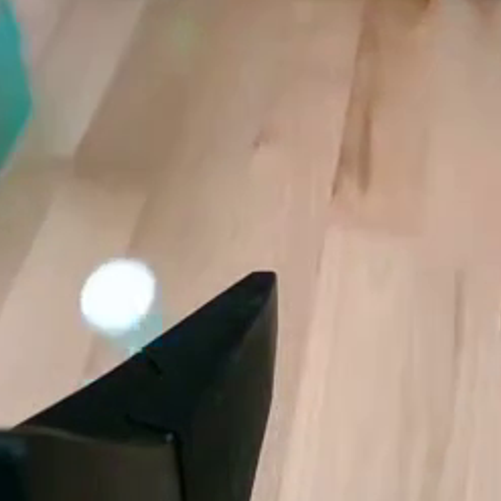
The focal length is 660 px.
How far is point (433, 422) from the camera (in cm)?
28.1
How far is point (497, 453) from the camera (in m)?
0.275
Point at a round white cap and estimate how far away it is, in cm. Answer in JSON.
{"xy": [118, 291], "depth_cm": 24.3}
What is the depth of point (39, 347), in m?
0.294
